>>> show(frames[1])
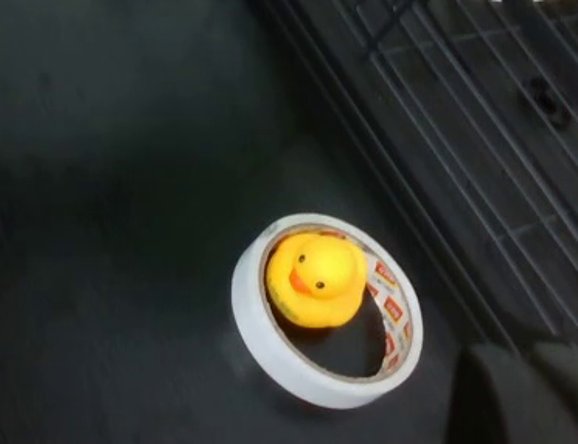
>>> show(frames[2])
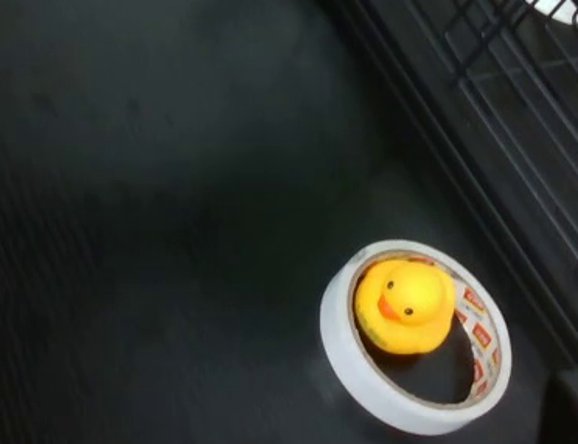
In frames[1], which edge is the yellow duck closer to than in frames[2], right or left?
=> Left
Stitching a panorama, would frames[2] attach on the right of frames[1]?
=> No
